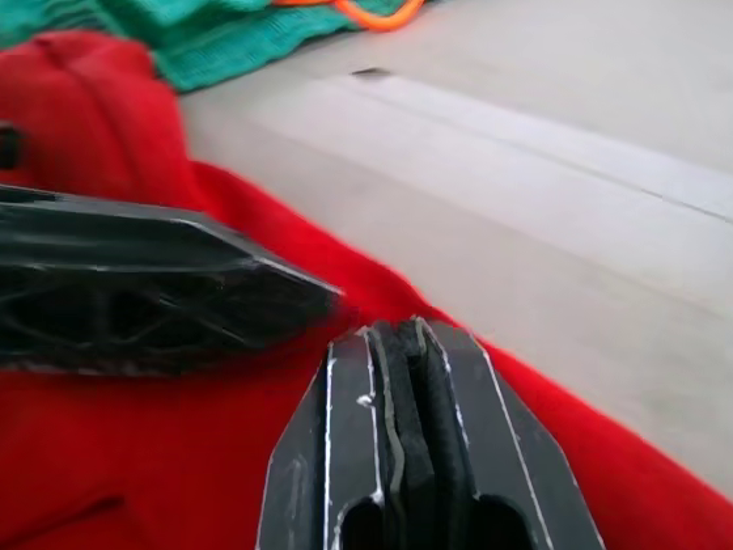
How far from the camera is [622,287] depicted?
11.7 centimetres

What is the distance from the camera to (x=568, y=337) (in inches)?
4.21

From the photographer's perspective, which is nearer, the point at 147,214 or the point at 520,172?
the point at 147,214

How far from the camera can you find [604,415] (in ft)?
0.294

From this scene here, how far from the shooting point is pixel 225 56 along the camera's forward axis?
20.1 centimetres

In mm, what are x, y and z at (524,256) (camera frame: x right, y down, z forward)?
(38, -4, 125)

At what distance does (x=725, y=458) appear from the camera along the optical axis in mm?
86

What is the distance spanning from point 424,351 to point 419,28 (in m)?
0.197

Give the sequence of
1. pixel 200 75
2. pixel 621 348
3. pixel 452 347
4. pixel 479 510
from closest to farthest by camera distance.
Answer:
pixel 479 510, pixel 452 347, pixel 621 348, pixel 200 75

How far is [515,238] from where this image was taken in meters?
0.130

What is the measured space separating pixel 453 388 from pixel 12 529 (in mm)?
82

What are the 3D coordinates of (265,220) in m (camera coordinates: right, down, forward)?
(-0.026, -0.014, 0.131)

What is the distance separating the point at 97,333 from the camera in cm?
8.9

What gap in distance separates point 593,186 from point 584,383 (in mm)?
68

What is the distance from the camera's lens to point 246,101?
18.7 centimetres

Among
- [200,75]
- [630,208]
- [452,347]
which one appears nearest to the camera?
[452,347]

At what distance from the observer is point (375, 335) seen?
86 millimetres

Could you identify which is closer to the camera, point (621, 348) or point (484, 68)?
point (621, 348)

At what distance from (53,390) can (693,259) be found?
0.144m

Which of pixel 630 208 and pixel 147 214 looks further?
pixel 630 208

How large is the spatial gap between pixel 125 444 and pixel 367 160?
0.102 metres

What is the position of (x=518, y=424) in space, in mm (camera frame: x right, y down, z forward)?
(20, 19, 66)

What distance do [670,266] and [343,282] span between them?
0.251 feet
